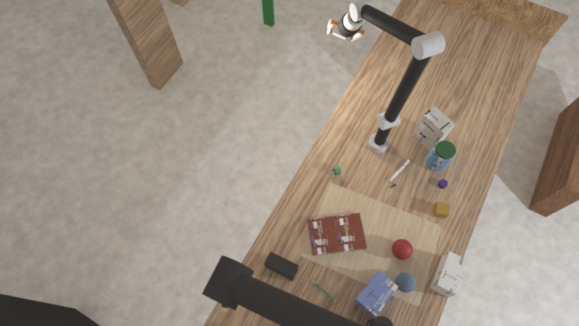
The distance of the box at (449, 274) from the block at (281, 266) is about 0.56 meters.
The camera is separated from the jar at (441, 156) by 1.46 meters.
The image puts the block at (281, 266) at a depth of 1.35 meters.
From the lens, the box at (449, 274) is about 1.33 meters away.
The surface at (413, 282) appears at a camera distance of 1.34 meters.
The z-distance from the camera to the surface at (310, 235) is 1.45 meters.
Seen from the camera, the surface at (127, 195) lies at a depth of 2.49 meters.
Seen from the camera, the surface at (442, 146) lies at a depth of 1.48 meters.
